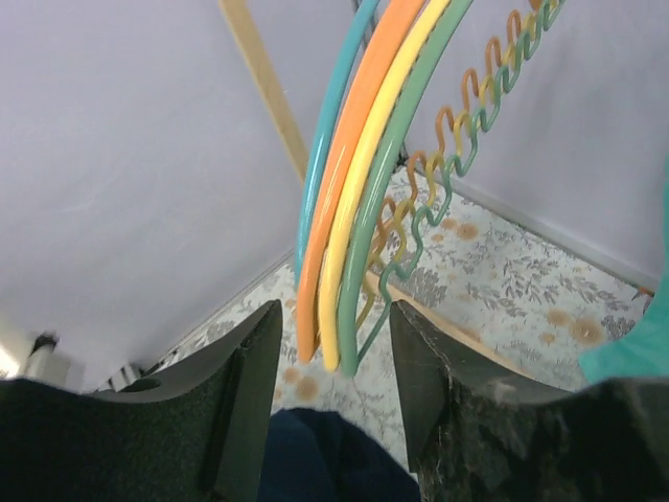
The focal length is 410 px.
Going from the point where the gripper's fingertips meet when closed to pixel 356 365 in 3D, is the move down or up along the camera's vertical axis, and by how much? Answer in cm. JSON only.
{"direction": "down", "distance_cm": 5.0}

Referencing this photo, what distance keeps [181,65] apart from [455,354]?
627 mm

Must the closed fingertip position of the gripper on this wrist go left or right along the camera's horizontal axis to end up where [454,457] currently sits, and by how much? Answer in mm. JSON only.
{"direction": "right", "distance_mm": 21}

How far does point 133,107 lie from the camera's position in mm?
575

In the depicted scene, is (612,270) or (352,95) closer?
(352,95)

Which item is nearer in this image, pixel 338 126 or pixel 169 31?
pixel 338 126

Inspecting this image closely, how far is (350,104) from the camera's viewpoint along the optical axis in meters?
0.226

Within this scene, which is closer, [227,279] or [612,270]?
[612,270]

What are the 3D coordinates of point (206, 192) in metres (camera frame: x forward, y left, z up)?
(0.714, 0.230, 0.110)

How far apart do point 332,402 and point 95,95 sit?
1.816 feet

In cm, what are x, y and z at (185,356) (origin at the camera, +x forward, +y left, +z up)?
(77.8, 29.1, -19.2)

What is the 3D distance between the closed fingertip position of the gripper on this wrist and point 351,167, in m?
0.094

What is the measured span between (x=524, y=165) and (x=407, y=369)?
2.167 ft

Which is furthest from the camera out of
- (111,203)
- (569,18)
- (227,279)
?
(227,279)

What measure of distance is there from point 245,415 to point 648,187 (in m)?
0.627

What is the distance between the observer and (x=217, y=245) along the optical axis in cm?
78.7

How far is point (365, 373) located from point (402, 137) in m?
0.500

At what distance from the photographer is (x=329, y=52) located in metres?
0.721

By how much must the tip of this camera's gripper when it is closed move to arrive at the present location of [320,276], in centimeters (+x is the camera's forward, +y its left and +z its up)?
(7.9, 0.9, 0.7)

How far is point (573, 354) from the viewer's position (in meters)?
0.585

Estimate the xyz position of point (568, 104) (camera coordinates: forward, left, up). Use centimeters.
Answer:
(54.4, -30.9, 20.4)

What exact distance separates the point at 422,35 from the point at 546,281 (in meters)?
0.553

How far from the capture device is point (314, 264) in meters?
0.226

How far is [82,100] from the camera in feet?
1.750

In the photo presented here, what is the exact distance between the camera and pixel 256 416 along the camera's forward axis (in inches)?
4.07

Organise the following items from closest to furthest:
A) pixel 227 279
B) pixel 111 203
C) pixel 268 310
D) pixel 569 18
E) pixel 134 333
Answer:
pixel 268 310, pixel 569 18, pixel 111 203, pixel 134 333, pixel 227 279

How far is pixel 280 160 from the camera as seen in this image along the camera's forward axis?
775mm
